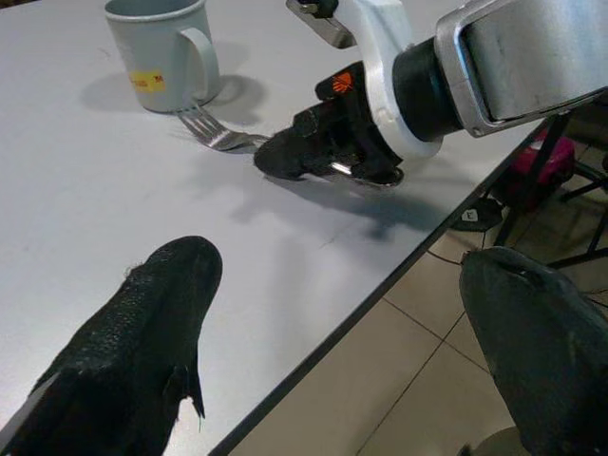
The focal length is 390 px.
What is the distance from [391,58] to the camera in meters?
0.170

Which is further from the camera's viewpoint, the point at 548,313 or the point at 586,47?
the point at 586,47

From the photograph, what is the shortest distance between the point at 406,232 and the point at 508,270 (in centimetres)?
14.1

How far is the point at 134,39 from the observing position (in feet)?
0.894

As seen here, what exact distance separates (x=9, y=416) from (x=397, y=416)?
0.780 meters

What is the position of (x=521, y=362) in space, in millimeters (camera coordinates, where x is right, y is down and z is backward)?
(42, 26, -75)

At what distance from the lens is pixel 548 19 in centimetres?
12.6

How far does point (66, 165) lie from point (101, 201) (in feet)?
0.185

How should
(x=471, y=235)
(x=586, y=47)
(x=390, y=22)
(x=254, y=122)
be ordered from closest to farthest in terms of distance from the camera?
(x=586, y=47) < (x=390, y=22) < (x=254, y=122) < (x=471, y=235)

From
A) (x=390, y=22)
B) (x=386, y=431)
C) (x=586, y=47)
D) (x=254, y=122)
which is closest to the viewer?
(x=586, y=47)

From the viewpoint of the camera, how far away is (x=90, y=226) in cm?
23.6

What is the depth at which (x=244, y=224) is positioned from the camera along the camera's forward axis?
232mm

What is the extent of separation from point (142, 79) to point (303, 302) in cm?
22.6

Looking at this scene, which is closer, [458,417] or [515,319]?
[515,319]

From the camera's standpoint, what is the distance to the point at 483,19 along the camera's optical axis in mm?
137

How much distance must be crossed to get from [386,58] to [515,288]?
4.93 inches

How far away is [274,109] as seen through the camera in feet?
1.034

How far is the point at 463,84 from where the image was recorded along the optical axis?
5.83 inches

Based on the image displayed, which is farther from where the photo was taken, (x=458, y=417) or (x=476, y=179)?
(x=458, y=417)

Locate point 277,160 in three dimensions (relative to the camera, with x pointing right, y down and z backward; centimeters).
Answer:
(-2.0, -4.5, -24.5)

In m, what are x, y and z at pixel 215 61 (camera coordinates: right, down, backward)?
(-0.073, -0.130, -0.292)

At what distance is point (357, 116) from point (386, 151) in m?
0.023

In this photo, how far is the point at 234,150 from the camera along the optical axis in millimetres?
281
